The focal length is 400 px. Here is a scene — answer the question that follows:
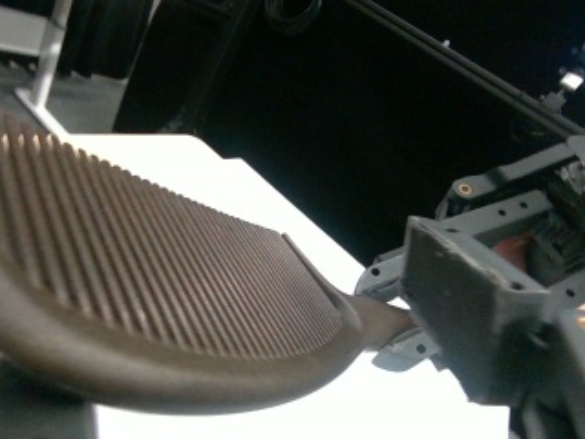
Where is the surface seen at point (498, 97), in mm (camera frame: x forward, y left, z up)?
(1135, -559, 333)

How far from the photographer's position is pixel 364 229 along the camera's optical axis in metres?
1.453

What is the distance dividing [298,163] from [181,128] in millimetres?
499

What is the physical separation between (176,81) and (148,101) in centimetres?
14.2

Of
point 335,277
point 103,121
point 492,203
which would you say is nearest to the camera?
point 492,203

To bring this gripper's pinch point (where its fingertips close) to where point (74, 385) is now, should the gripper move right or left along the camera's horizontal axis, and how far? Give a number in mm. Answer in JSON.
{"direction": "left", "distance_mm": 26}

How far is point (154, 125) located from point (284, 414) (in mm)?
1516

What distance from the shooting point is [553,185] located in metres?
0.169

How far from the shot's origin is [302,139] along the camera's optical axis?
1494 mm

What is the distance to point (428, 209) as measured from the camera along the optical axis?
1.340 metres

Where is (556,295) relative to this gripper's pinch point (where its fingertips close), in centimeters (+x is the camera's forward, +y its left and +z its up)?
(3.3, -9.3, -1.9)

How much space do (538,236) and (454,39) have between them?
118.3 cm

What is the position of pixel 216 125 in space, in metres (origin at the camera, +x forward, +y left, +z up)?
(1.665, 0.324, 0.400)

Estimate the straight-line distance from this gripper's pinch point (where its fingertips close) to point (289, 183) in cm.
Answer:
145.3

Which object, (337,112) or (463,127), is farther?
(337,112)

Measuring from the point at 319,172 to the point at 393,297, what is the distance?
135.5 cm

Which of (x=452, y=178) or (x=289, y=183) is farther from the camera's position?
(x=289, y=183)

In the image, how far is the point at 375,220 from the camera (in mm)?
1427

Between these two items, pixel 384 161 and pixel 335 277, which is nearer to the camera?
pixel 335 277

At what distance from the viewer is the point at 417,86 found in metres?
1.268

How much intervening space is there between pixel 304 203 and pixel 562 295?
1.406 meters

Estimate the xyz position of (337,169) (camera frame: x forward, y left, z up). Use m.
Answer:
(1.455, -0.158, 0.182)

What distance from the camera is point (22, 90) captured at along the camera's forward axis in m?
1.634

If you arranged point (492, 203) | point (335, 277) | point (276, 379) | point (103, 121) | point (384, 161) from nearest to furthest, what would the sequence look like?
point (276, 379), point (492, 203), point (335, 277), point (384, 161), point (103, 121)

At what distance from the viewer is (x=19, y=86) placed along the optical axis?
65.61 inches

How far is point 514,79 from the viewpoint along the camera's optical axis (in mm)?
1138

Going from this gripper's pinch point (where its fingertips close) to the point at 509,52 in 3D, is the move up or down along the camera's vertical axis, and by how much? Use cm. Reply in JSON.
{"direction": "up", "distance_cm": 46.3}
